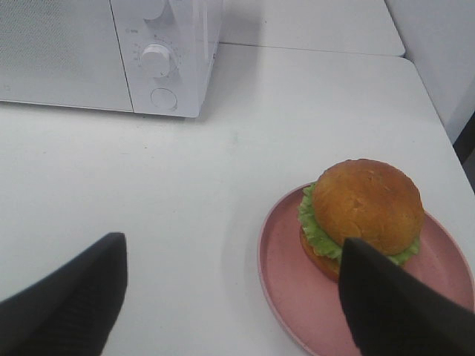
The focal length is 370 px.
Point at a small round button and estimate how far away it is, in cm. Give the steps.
Position in the image: (164, 99)
Opposite edges: (150, 97), (177, 100)
Size in the image = √((177 - 150)² + (100 - 97)²) = 27 px
Real size ≈ 3.5 cm
Distance from the camera = focal length × real size / size in the image = 370 × 3.5 / 27 = 48.0 cm
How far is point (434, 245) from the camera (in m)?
0.39
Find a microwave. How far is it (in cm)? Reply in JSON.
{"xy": [134, 55], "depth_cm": 44.9}
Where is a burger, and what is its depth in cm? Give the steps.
Position in the image: (365, 199)
Opposite edges: (301, 230), (420, 202)
Size in the image = √((420 - 301)² + (230 - 202)²) = 122 px
Real size ≈ 10.7 cm
Distance from the camera = focal length × real size / size in the image = 370 × 10.7 / 122 = 32.5 cm
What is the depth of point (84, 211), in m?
0.42
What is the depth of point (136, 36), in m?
0.43
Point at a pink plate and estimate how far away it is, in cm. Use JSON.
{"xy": [302, 297], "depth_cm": 35.4}
